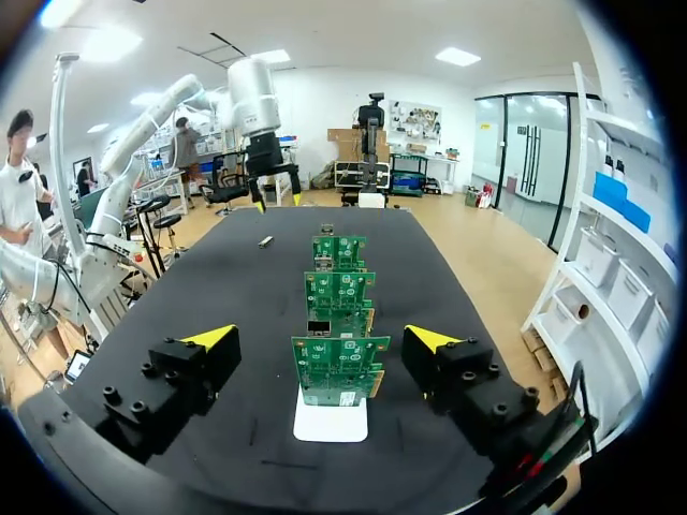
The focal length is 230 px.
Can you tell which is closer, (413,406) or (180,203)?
(413,406)

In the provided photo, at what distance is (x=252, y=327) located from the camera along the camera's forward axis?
1.077ft

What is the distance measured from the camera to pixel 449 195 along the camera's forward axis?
153.28 inches

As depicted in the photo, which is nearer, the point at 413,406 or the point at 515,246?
the point at 413,406

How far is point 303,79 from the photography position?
10.818 ft

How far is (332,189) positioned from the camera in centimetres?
411.7

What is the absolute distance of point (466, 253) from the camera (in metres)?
1.98

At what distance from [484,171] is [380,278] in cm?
468.3

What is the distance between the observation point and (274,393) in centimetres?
23.0

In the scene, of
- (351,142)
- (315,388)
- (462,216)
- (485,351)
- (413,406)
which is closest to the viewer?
(485,351)

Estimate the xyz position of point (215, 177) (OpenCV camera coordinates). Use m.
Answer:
(-1.342, -0.854, 2.329)

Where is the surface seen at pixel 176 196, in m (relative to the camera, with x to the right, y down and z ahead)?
(-3.430, -1.197, 4.151)

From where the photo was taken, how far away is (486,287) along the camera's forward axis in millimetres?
1518

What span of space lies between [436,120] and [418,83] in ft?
2.73

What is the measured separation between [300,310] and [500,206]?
4487 millimetres

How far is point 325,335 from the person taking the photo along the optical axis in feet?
0.80

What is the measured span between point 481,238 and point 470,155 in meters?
2.62

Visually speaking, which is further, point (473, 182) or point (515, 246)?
point (473, 182)

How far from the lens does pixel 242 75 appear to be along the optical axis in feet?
1.15

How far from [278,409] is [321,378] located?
0.344 feet

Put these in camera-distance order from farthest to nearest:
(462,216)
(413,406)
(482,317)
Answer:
(462,216) > (482,317) > (413,406)

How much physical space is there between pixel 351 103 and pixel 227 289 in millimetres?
4163

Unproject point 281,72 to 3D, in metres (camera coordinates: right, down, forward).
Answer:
(-0.897, -3.347, 3.223)
